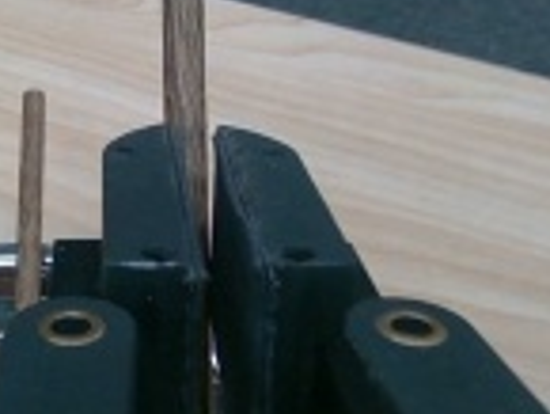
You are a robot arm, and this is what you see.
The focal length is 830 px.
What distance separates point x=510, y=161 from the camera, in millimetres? It's roughly 321 millimetres from the lens.
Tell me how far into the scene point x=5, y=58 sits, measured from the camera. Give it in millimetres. Maybe 340 millimetres.
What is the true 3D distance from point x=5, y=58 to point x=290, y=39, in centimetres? My estimate is 12 centimetres.
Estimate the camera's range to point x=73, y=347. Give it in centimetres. Somewhere near 7 centimetres.
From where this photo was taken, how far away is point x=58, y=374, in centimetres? Around 6 centimetres.
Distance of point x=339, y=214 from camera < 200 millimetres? no
